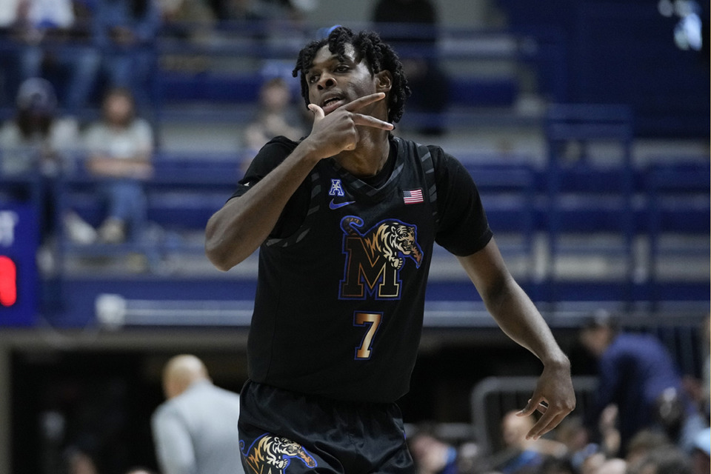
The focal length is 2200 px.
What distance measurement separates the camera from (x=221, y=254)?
20.0ft

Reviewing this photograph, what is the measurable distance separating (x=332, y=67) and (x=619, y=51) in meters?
21.9

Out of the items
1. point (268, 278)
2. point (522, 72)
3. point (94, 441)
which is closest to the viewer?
point (268, 278)

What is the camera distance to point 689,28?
26.7 meters

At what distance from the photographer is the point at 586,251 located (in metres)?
21.0

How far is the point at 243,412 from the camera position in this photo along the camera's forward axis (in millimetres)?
6848

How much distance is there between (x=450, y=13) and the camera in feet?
99.3

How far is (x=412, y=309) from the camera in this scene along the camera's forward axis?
6891 mm

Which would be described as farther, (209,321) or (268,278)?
(209,321)

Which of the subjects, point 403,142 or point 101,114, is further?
point 101,114

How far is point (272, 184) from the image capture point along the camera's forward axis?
6.02 metres

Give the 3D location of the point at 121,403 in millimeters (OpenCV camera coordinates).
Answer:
(-2599, 1843, 24375)

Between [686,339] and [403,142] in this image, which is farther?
[686,339]

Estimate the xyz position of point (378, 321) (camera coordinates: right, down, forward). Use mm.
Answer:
(71, 258, 6684)

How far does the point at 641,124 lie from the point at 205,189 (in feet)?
21.8

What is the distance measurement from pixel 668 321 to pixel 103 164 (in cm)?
543

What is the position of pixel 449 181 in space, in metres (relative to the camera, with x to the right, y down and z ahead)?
(0.31, -0.18, 7.18)

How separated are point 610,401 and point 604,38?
39.1ft

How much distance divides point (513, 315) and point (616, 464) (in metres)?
6.42

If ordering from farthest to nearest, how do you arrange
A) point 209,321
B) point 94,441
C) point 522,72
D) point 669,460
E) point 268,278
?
point 522,72
point 94,441
point 209,321
point 669,460
point 268,278

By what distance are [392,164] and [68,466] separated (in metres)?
17.1

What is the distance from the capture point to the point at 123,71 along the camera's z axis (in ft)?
76.0

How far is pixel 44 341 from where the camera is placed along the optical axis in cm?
2000
